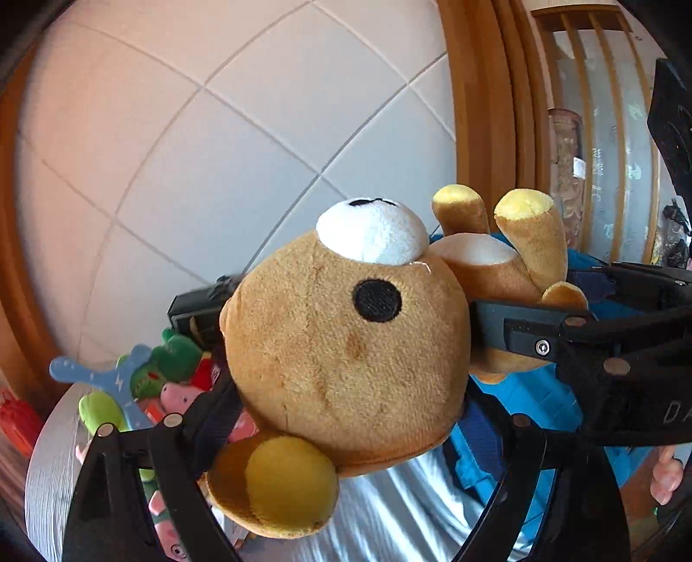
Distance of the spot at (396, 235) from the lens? Its depth is about 90 millimeters.
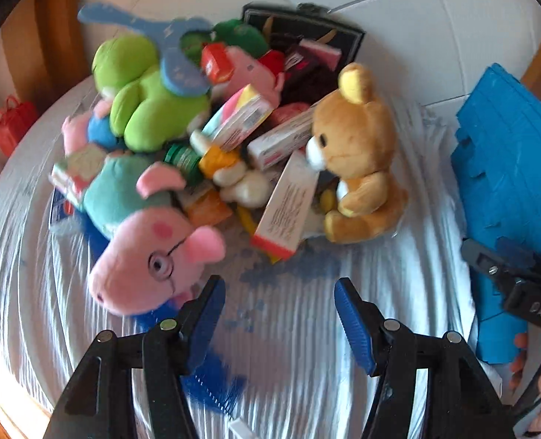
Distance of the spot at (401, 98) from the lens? Its depth is about 535 millimeters.
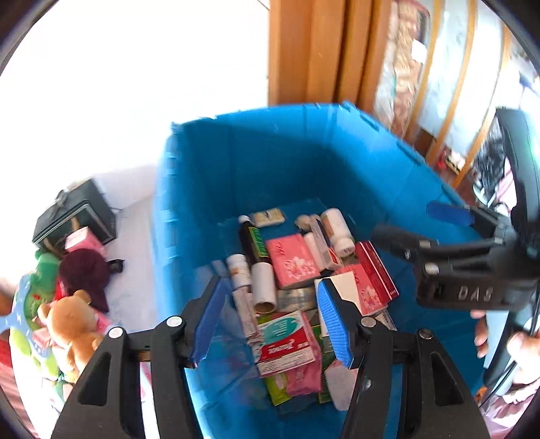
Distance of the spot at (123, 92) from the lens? Its depth is about 350 millimeters.
